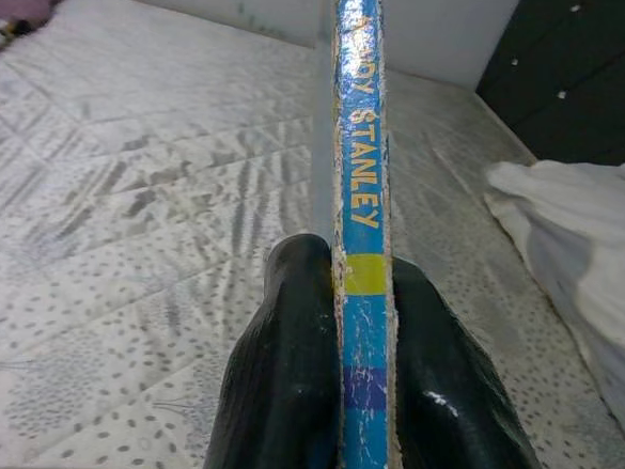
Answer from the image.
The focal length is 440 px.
In terms of depth, which comes first from the camera: the point at <499, 259> or the point at <450, 326>?
=> the point at <450, 326>
In terms of depth, which comes first from the camera: the point at <5, 66> or the point at <127, 171>?
=> the point at <127, 171>
In terms of depth, which comes first from the camera: the point at <199, 185> or the point at <265, 305>?
=> the point at <265, 305>
How far away from the viewer does the point at <380, 290> sit?
=> 6.7 centimetres
Work out how far the point at <127, 171> is from the point at <380, 290>.
=> 65.8 centimetres
I want to know how far the point at <265, 305> is from the point at <199, 185>.
=> 62.3 centimetres
